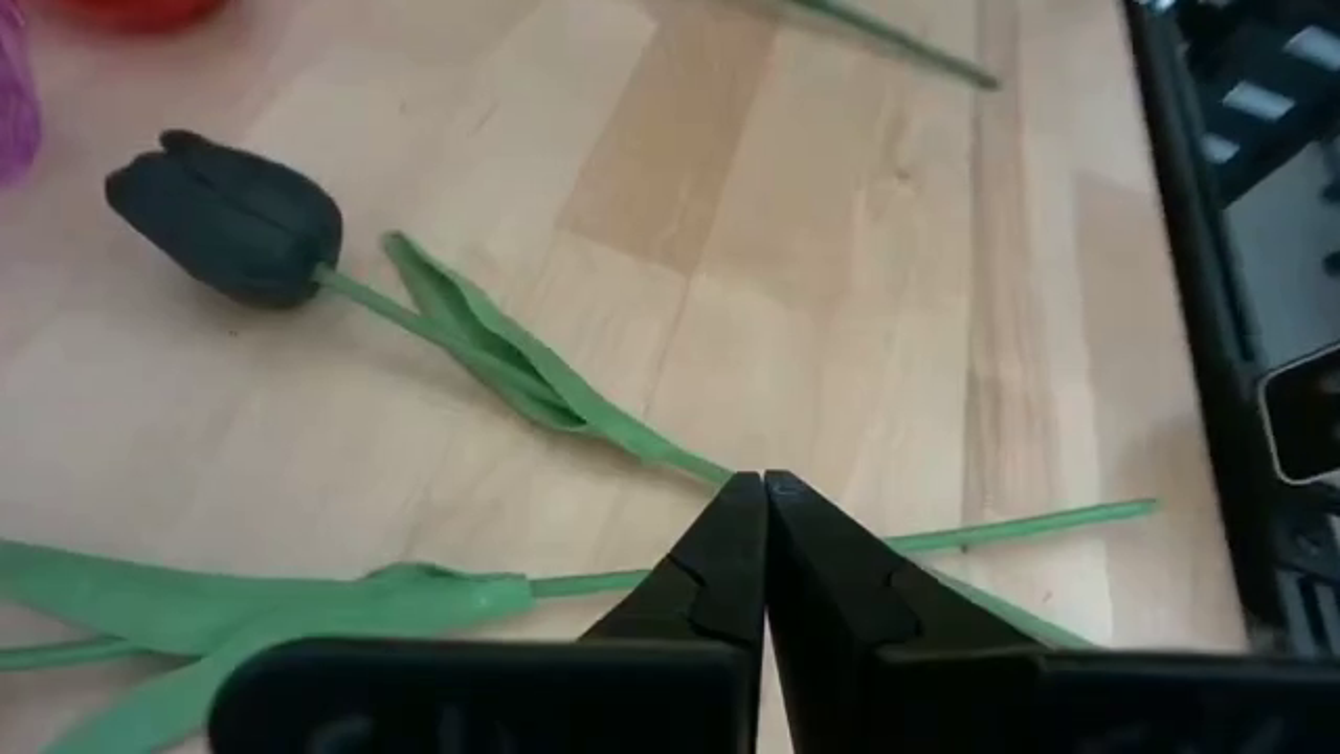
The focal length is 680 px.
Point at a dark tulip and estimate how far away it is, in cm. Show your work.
Pixel: (225, 208)
Opposite edges: (191, 276), (256, 156)
Size in the image = sqrt((256 - 191)**2 + (276 - 156)**2) = 136 px
Real size ~ 3.3 cm
Distance from the camera = focal length * real size / size in the image = 680 * 3.3 / 136 = 16.5 cm
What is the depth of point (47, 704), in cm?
12.9
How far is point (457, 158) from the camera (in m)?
0.219
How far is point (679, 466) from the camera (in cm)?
18.4
